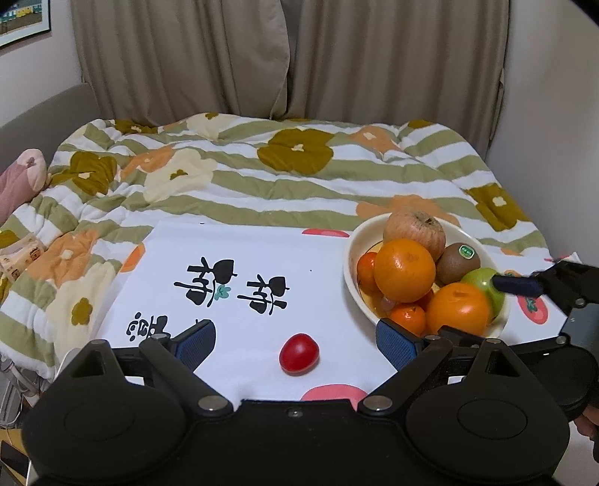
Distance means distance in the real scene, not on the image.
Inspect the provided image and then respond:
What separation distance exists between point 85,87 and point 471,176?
1.86m

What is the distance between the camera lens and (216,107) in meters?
1.14

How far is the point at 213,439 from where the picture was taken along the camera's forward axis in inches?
1.92

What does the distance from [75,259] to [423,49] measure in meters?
1.51

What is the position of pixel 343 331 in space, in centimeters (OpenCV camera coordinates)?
(4.6, 6.9, 26.0)

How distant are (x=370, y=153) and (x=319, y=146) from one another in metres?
0.17

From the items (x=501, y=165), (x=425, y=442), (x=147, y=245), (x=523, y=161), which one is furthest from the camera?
(x=501, y=165)

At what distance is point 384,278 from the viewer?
0.23 meters

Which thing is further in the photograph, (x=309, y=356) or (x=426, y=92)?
(x=426, y=92)

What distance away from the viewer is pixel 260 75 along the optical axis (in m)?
0.95

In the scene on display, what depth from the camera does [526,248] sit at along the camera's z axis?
54.0cm

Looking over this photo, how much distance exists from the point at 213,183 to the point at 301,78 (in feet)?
2.15

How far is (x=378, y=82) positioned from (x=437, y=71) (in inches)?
11.75

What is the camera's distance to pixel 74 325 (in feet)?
1.49

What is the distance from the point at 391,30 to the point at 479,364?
1322 mm

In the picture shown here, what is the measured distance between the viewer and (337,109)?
3.773 feet

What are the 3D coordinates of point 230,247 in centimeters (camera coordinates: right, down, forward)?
(-8.2, -1.6, 34.2)

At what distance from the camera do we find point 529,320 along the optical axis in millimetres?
253

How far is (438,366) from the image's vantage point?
0.251 feet

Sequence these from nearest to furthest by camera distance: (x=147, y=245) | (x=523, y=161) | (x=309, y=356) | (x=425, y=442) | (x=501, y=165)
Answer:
(x=425, y=442), (x=309, y=356), (x=147, y=245), (x=523, y=161), (x=501, y=165)

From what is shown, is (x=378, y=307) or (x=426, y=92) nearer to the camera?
(x=378, y=307)

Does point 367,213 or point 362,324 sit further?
point 367,213

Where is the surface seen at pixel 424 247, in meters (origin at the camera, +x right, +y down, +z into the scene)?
(0.118, -0.011, 0.237)
